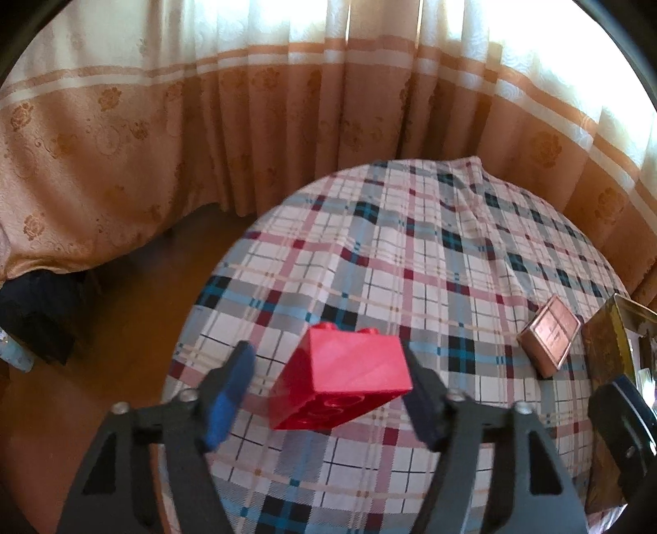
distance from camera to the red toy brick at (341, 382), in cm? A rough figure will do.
Maybe 6 centimetres.
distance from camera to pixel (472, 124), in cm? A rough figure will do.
Maybe 34 centimetres.
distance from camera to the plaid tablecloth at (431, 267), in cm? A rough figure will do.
Maybe 17 centimetres.
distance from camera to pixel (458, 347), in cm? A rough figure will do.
Maybe 14 centimetres.
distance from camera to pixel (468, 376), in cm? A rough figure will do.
Maybe 12 centimetres.
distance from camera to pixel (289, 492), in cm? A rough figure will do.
Maybe 8 centimetres.
